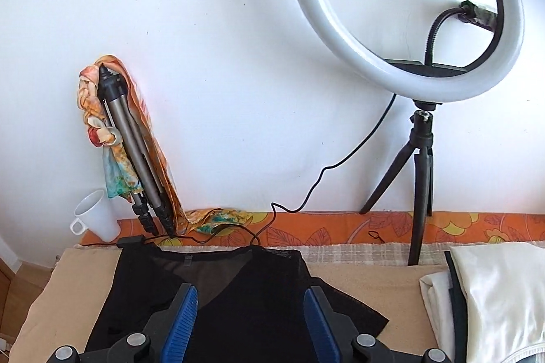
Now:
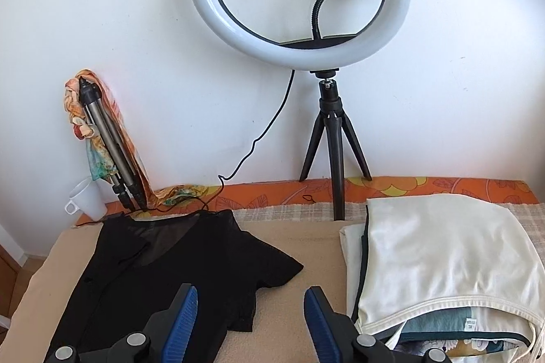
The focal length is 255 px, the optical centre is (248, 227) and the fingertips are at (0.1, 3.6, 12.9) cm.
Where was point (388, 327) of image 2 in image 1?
out of view
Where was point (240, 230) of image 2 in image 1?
[310, 276]
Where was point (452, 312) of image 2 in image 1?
[524, 361]
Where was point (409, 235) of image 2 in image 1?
[494, 289]
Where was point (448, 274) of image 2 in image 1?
[524, 327]
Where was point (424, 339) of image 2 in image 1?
out of view
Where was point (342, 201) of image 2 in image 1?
[420, 244]
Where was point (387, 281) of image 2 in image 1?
[487, 342]
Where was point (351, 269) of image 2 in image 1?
[445, 326]
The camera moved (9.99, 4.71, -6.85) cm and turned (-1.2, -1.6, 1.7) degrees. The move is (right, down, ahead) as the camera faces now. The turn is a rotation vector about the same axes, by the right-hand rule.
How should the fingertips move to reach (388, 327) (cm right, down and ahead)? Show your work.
In image 1: out of view, so can't triangulate
Depth ≈ 17.9 cm
Right of the camera ≈ 11.7 cm
Down from the camera ≈ 8.4 cm
Offset = (right, down, depth) - fingertips = (11.7, 8.4, 17.9) - (0.1, 3.6, 12.9) = (11.6, 4.8, 5.0) cm
Between the fingers? no
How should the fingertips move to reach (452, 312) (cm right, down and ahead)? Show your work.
In image 1: (524, 361)
Lens distortion: too large to triangulate
Depth ≈ 16.8 cm
Right of the camera ≈ 18.7 cm
Down from the camera ≈ 7.8 cm
Offset = (right, down, depth) - fingertips = (18.7, 7.8, 16.8) - (0.1, 3.6, 12.9) = (18.6, 4.2, 3.9) cm
Between the fingers? no
